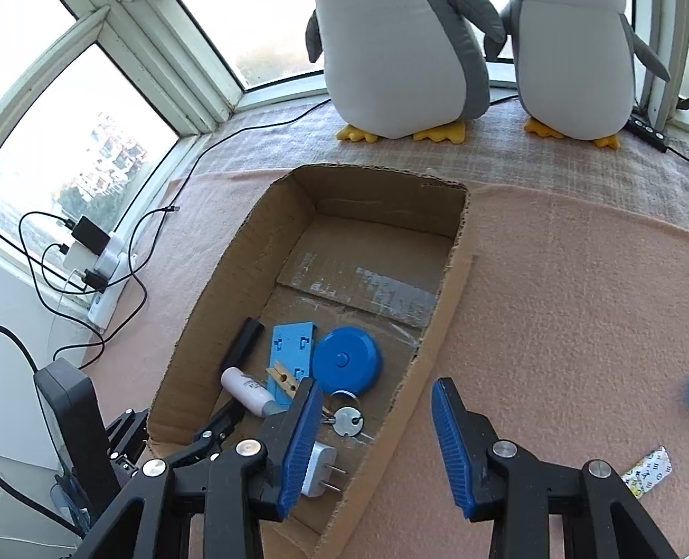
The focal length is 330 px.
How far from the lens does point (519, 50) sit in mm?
209

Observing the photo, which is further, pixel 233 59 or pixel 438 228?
pixel 233 59

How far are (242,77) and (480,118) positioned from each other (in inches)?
18.02

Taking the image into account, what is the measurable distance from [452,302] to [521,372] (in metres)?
0.066

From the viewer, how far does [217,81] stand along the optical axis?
49.4 centimetres

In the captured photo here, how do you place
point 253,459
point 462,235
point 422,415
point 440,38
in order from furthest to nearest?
1. point 440,38
2. point 422,415
3. point 462,235
4. point 253,459

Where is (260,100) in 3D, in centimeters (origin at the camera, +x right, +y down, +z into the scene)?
(-15.6, -32.1, 50.9)

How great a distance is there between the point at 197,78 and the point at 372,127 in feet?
1.295

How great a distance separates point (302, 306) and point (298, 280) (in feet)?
0.079

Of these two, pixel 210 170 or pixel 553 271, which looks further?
pixel 210 170

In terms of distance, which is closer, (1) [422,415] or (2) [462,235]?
(2) [462,235]

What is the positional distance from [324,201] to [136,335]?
0.995 ft

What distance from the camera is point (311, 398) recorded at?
0.332ft

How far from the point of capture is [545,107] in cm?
23.3

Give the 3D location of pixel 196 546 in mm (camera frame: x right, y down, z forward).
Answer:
(-146, 239, 201)

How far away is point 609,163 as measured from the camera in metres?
0.220

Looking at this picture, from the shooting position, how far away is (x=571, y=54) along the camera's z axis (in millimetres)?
173

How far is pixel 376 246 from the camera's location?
0.265m

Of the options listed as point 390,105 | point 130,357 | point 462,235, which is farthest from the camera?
point 130,357

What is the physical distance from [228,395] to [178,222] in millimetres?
303

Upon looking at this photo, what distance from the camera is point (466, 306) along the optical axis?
21.7cm

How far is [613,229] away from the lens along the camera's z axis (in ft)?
0.632

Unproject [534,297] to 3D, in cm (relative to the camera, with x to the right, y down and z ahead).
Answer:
(13.1, 1.1, 19.9)
